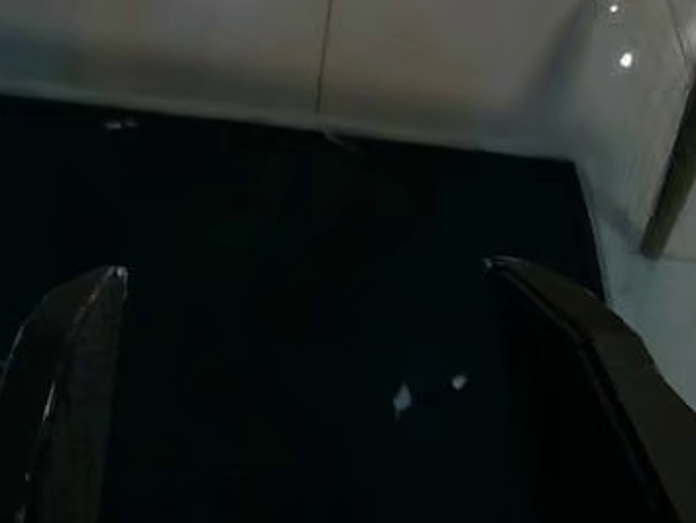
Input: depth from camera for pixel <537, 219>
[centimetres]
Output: 107.5 centimetres.
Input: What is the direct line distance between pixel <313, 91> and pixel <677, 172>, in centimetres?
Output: 48.5 centimetres.
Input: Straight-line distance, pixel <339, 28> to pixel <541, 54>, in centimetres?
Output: 31.4 centimetres.
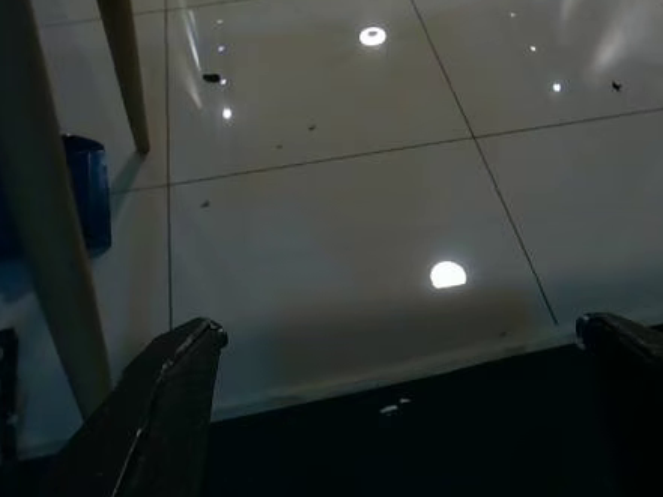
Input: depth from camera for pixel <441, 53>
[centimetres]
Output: 130.2 centimetres.
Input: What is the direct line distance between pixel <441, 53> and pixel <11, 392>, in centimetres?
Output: 101.0 centimetres.
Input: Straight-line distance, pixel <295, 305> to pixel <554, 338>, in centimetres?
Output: 39.4 centimetres.
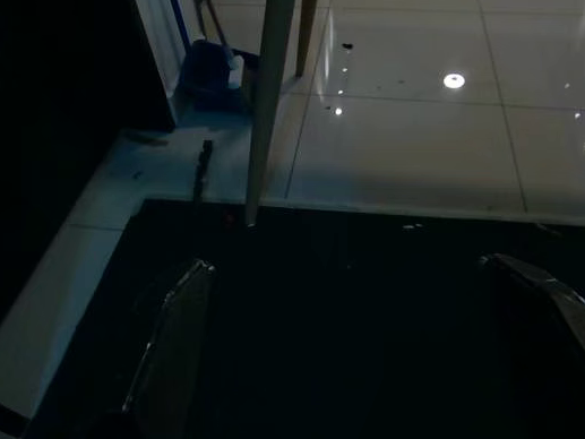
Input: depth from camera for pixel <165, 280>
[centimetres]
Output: 9.7 centimetres.
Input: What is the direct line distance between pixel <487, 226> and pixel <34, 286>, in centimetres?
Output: 101.4 centimetres.
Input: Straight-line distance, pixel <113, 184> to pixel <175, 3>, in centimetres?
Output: 51.0 centimetres.
